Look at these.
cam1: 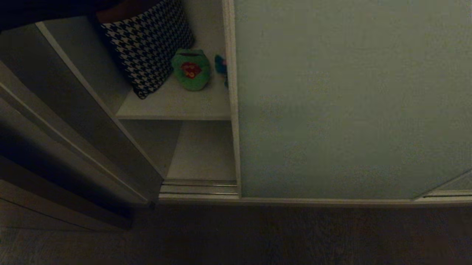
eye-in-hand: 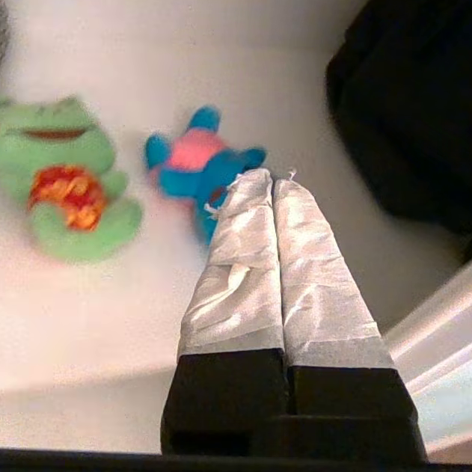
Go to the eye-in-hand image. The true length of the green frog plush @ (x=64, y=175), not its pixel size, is 18.8 cm.
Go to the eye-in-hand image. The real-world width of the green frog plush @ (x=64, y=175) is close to 11.1 cm.
